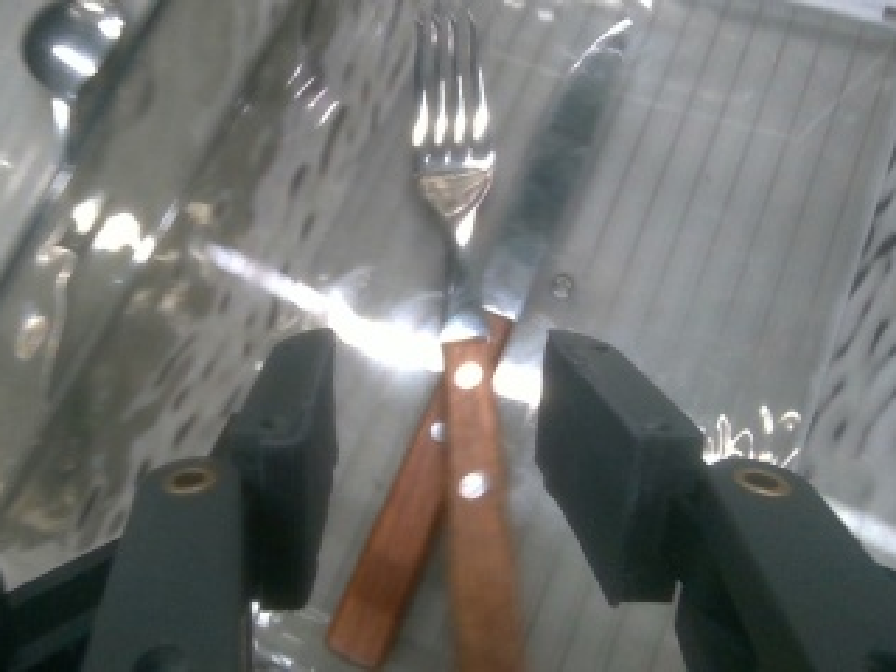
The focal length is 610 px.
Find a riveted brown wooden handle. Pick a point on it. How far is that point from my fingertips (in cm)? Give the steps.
Where the fingertips would meet: at (430, 371), depth ~ 11.2 cm
Riveted brown wooden handle: at (485, 595), depth ~ 13.1 cm
Forward = object depth - fingertip depth = 13.1 - 11.2 = 1.9 cm
Right of the fingertips ~ 1.3 cm
Down from the fingertips ~ 4.9 cm
Distance = sqrt(forward**2 + right**2 + down**2) = sqrt(1.9**2 + 1.3**2 + 4.9**2) = 5.4 cm
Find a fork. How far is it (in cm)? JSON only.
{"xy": [452, 127], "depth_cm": 20.3}
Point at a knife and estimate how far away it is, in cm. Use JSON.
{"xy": [382, 586], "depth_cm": 15.2}
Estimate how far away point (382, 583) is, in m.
0.152
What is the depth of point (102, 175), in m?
0.210
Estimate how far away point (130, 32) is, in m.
0.226
